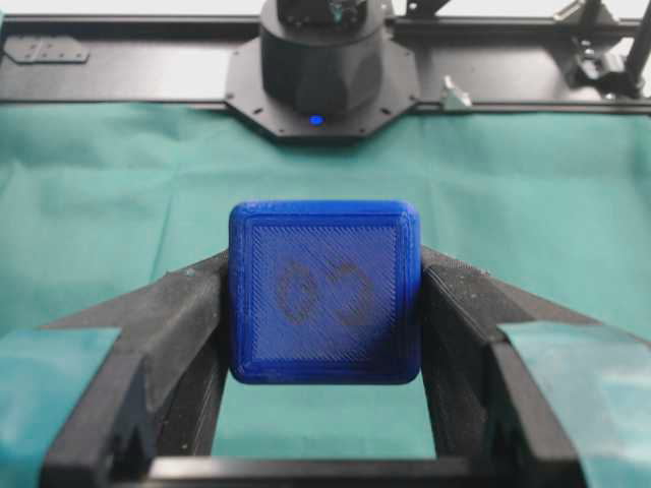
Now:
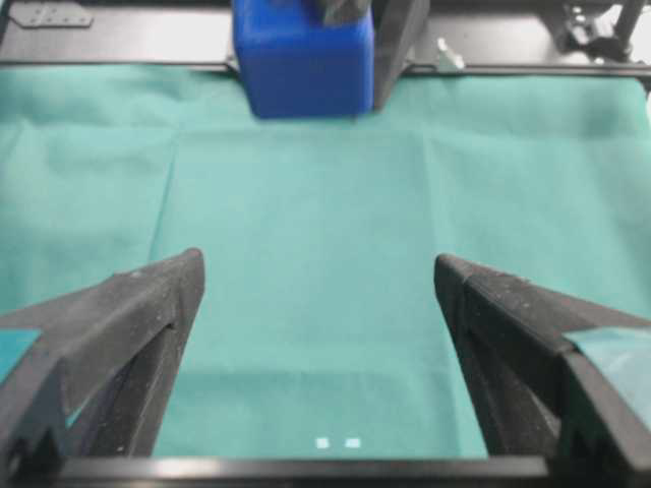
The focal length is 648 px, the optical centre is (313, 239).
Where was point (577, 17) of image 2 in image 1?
[586, 51]
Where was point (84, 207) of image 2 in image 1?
[77, 255]
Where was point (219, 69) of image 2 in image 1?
[218, 107]
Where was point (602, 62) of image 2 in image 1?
[613, 98]
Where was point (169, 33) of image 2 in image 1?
[167, 69]
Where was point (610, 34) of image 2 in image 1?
[621, 68]
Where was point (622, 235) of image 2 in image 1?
[638, 283]
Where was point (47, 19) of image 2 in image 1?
[42, 55]
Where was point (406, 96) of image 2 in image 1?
[411, 134]
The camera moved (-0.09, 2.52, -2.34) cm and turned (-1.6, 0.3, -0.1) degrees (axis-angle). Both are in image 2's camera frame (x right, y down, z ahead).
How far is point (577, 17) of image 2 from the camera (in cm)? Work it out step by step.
Match in image 1: (586, 51)
Lens distortion: small
Without the rotation = (586, 51) rotated by (1.6, -0.3, 0.1) degrees = (585, 32)
Disparity in y = 32 - 17 = 15 px
Pixels from centre = 32 - 239 = -207 px
Depth = (focal length * move down - pixels from centre * move ahead) / disparity = (648 * 2.52 - (-207) * (-2.34)) / 15 = (1632.96 - 484.38) / 15 = 1148.58 / 15 = 76.6 cm
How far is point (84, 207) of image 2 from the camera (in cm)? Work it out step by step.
Match in image 1: (77, 255)
Lens distortion: small
Without the rotation = (77, 255) rotated by (1.6, -0.3, 0.1) degrees = (73, 236)
Disparity in y = 236 - 207 = 29 px
Pixels from centre = 236 - 239 = -3 px
Depth = (focal length * move down - pixels from centre * move ahead) / disparity = (648 * 2.52 - (-3) * (-2.34)) / 29 = (1632.96 - 7.02) / 29 = 1625.94 / 29 = 56.1 cm
